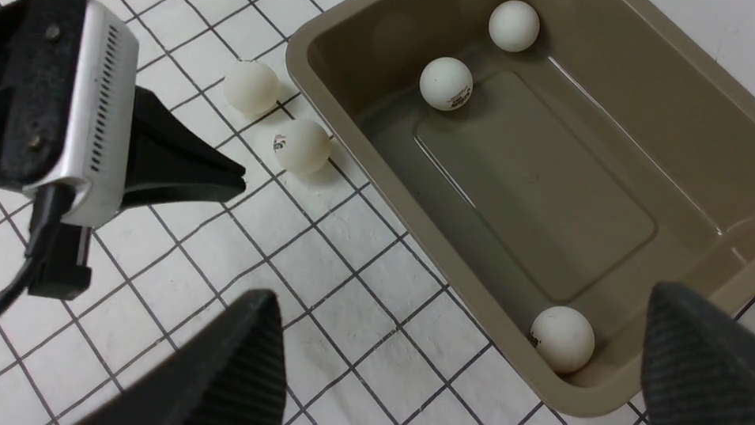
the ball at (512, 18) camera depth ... 55.7 centimetres
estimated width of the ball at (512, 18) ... 4.0 centimetres
